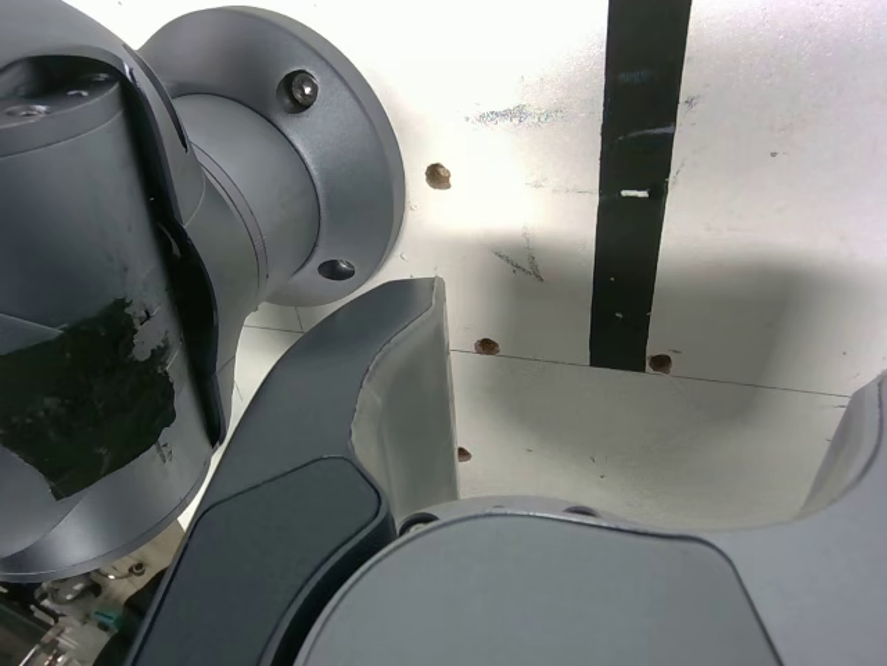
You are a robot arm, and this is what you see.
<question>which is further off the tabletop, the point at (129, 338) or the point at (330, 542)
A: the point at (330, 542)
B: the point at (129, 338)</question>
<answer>A: the point at (330, 542)</answer>
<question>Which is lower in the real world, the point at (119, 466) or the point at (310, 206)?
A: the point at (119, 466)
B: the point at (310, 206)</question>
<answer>B: the point at (310, 206)</answer>
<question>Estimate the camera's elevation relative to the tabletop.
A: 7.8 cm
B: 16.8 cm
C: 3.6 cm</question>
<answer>B: 16.8 cm</answer>
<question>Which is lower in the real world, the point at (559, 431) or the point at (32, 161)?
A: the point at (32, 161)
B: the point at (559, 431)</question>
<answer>B: the point at (559, 431)</answer>
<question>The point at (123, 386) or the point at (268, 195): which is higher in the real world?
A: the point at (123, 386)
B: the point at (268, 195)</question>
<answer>A: the point at (123, 386)</answer>
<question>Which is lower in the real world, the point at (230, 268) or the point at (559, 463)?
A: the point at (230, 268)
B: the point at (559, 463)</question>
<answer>B: the point at (559, 463)</answer>
